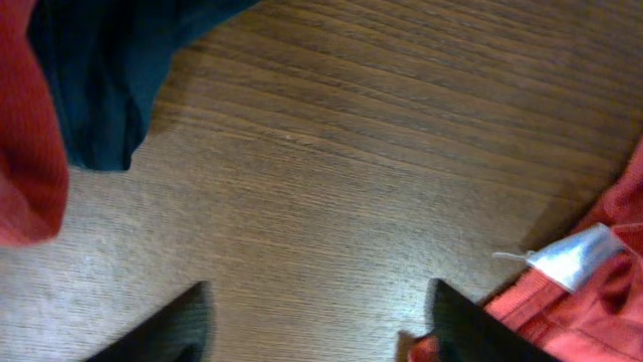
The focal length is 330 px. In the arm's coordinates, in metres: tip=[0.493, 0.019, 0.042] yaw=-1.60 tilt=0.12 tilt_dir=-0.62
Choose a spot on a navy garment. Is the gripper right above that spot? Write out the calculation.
Navy garment: pixel (105, 41)
Going straight down, the gripper lands at: (313, 220)
Error right in the image ≈ -0.059 m
Error up in the image ≈ 0.069 m
Image right, in the arm's axes = (cos(yaw), sin(yaw)) = (cos(-1.60), sin(-1.60)) = (-0.029, -1.000)
Image up, in the arm's axes = (-sin(yaw), cos(yaw)) = (1.000, -0.029)
Move = error right × image right + error up × image up = -0.059 × (-0.029, -1.000) + 0.069 × (1.000, -0.029) = (0.071, 0.057) m
Target = tip + move = (0.493, 0.019) + (0.071, 0.057) = (0.564, 0.076) m
Length of the move = √(0.071² + 0.057²) = 0.091 m
Lined up (within 0.02 m)? 0.091 ≥ 0.02, so no
